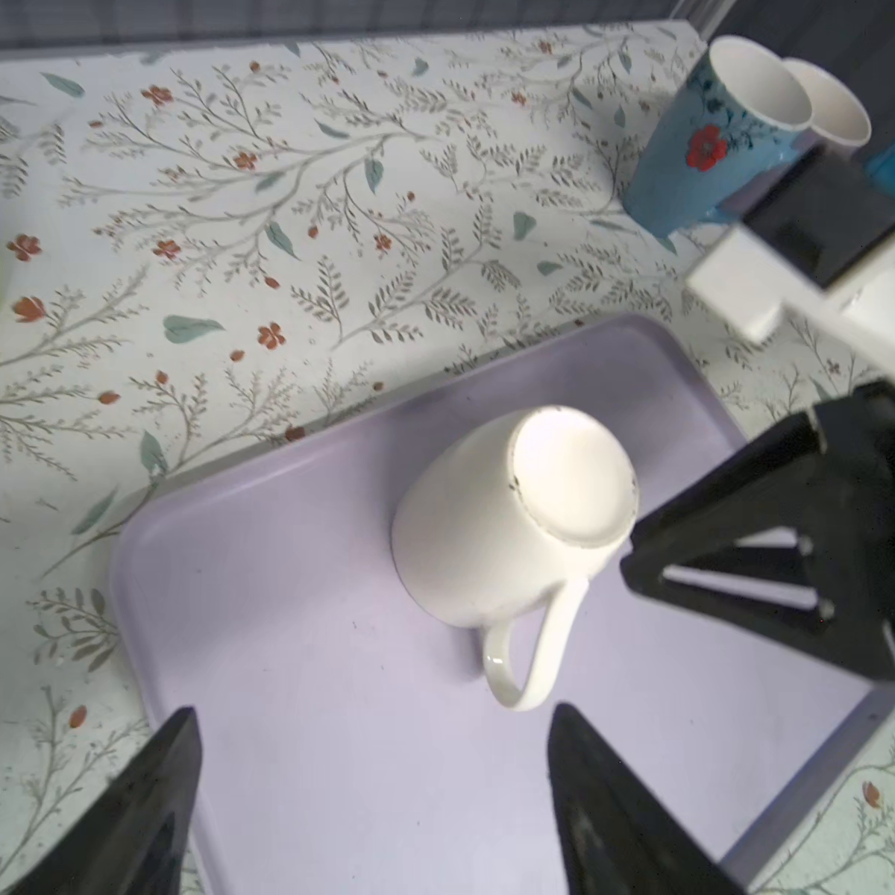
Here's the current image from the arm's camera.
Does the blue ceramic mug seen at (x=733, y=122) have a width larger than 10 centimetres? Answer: No
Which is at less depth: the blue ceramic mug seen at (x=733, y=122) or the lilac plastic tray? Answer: lilac plastic tray
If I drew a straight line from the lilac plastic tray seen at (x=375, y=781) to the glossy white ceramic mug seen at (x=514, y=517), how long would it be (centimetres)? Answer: 13.2
